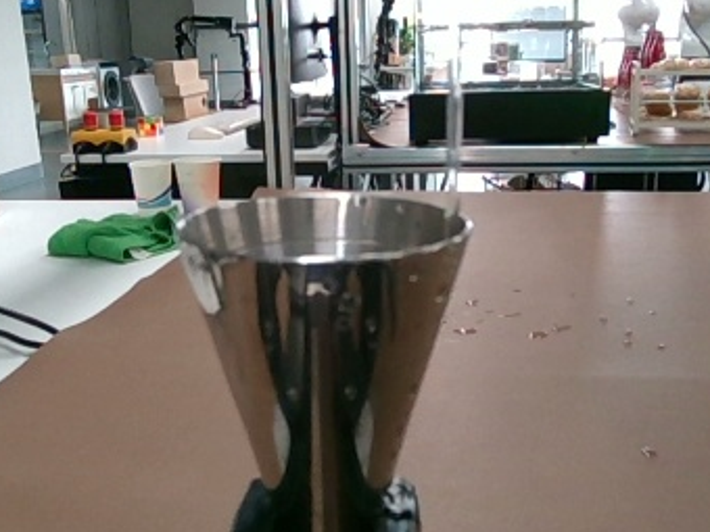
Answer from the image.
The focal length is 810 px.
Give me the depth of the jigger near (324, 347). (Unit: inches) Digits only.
4.8
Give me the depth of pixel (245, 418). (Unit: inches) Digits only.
5.4
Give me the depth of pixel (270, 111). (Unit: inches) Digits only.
56.1
